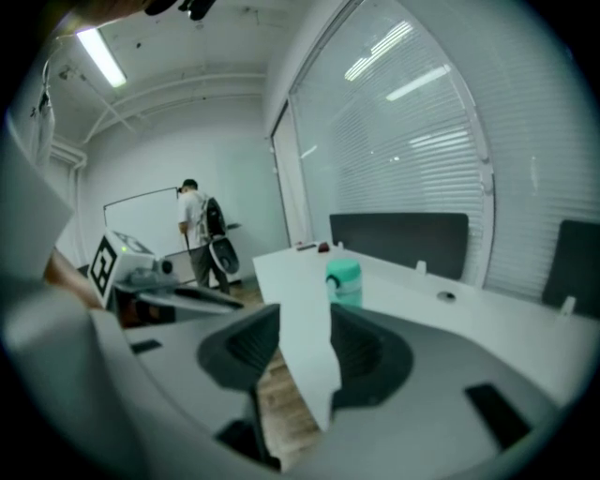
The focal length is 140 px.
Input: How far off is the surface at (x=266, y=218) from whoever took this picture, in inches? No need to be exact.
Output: 87 in
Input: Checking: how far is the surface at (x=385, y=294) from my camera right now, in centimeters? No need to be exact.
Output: 43 cm
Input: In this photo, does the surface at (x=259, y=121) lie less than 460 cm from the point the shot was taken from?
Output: yes
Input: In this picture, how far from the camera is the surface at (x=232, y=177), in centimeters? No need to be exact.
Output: 200 cm
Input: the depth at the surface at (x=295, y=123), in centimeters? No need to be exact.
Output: 121 cm
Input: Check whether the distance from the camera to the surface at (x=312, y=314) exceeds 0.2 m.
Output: yes
